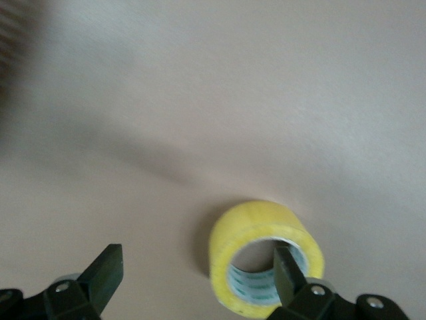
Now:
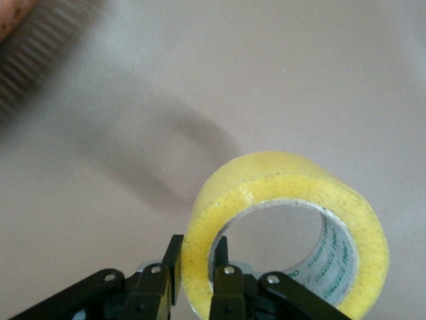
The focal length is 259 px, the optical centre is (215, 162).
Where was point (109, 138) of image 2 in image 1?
[114, 117]
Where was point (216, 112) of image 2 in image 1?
[235, 59]
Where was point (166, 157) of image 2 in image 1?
[186, 127]
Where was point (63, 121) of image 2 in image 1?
[57, 108]
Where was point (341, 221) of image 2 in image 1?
moved
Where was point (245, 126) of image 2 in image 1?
[274, 69]
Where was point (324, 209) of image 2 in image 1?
moved
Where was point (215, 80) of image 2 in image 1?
[227, 17]
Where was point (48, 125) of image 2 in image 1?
[42, 116]
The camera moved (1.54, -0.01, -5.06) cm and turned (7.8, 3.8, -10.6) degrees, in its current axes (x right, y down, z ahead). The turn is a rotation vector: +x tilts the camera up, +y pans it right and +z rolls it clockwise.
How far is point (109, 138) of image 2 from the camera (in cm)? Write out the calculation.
In image 1: (114, 117)
Lens distortion: small
With the camera's turn undone = (114, 117) rotated by (-7.8, -3.8, 10.6) degrees = (103, 132)
Shift in x = 103 − 109 = -6 px, too small to triangulate
Estimated depth ≈ 29.6 cm
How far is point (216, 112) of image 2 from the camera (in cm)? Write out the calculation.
In image 1: (235, 59)
Lens distortion: small
With the camera's turn undone = (235, 59) rotated by (-7.8, -3.8, 10.6) degrees = (232, 102)
Shift in x = 232 − 216 = 16 px
Pixels from centre = 232 − 215 = 17 px
Depth = (focal length × move right − pixels from centre × move ahead) ÷ shift = (259 × 1.54 − 17 × (-5.06)) ÷ 16 = (398.86 − (-86.02)) ÷ 16 = 484.88 ÷ 16 = 30.3 cm
